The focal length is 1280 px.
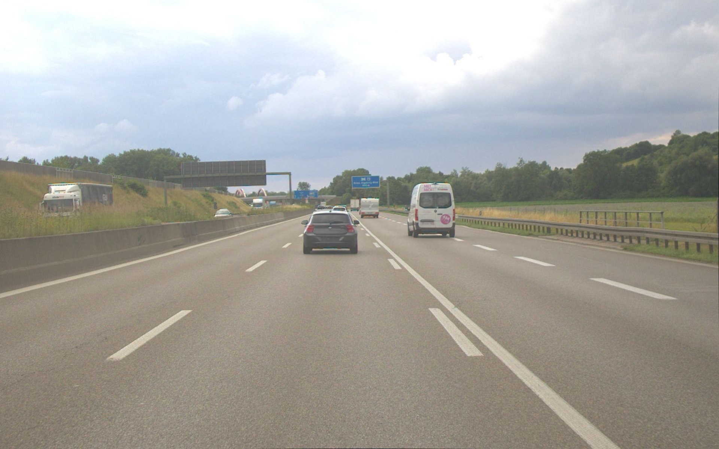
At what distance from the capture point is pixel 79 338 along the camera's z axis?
15.1 metres

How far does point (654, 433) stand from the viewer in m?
8.78

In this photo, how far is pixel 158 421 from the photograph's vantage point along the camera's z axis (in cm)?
917

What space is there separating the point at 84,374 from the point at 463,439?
182 inches

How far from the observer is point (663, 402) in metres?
10.1

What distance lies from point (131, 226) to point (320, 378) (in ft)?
95.4

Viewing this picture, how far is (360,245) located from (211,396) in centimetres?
2949

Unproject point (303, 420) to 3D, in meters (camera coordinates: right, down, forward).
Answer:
(-0.38, 1.43, 9.20)

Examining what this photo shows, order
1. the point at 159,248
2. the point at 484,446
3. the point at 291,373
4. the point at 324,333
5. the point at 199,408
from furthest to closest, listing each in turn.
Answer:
the point at 159,248
the point at 324,333
the point at 291,373
the point at 199,408
the point at 484,446

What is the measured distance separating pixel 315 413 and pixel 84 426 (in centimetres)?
170

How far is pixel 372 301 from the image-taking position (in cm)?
2084

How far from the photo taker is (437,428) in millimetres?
8912

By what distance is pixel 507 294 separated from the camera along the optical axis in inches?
886

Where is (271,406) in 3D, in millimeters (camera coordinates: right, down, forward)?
(-658, 1431, 9882)

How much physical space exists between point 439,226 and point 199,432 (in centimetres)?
5218

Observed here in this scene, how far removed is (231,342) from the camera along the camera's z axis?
14.5 meters

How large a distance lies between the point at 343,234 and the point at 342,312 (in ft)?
69.1

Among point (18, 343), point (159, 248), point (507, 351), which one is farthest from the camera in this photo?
point (159, 248)

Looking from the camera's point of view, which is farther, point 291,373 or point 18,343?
point 18,343

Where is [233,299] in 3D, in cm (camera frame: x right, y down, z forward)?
(-205, 130, 2129)

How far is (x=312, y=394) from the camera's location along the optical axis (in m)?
10.4

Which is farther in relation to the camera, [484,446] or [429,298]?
[429,298]

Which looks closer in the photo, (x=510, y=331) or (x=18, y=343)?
(x=18, y=343)
